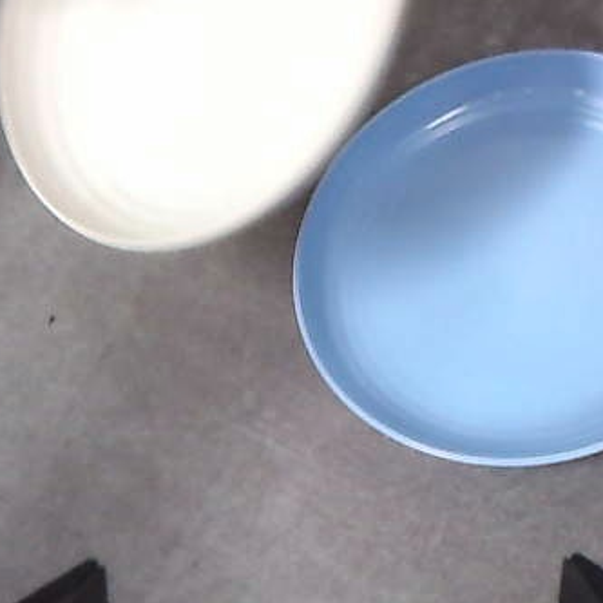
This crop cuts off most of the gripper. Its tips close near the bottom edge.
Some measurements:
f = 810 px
> What side-to-side motion aligns the claw with the white plate at pixel (194, 93)?
left 0.060 m
> Report the white plate at pixel (194, 93)'s offset above or below the gripper's aim line in the gripper frame.
up 0.063 m
> Does the TCP fall short of the white plate at pixel (194, 93) after 0.2 m along its heading? Write 1 for yes and 0 for no.
1
